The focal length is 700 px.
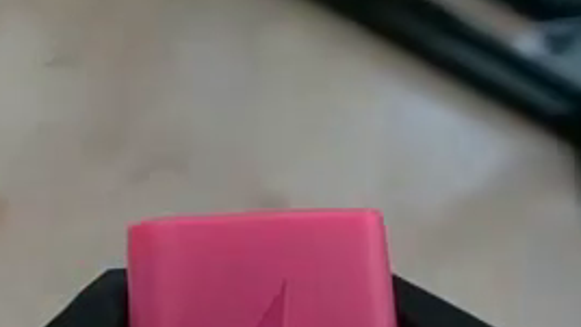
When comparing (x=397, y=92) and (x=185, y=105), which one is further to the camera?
(x=397, y=92)

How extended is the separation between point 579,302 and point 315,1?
265 mm

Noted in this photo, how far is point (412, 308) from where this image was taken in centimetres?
9.2

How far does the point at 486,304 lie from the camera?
40.7 cm

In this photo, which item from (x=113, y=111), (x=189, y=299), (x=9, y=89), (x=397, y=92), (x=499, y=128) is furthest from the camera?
(x=499, y=128)

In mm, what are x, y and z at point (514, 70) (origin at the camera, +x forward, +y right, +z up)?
(587, 173, 73)

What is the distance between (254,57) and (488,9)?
294mm

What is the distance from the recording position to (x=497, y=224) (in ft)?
1.525

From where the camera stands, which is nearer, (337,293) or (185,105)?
(337,293)

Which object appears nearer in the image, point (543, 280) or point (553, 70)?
point (543, 280)

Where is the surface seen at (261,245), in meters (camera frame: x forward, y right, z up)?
(0.081, -0.004, -0.009)

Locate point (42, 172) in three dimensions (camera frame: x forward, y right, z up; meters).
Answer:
(0.295, -0.109, -0.004)

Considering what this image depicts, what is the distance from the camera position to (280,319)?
0.079 metres

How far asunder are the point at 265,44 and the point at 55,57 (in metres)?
0.151

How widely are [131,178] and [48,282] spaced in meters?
0.072

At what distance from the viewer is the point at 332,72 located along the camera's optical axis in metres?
0.473

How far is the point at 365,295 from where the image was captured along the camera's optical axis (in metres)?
0.082

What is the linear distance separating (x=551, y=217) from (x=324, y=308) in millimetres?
460

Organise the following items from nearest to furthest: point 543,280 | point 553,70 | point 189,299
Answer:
point 189,299, point 543,280, point 553,70

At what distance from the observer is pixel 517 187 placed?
0.508m

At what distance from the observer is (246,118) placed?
0.395m

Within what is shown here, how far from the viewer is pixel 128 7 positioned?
15.76 inches

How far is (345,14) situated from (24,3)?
24.9cm
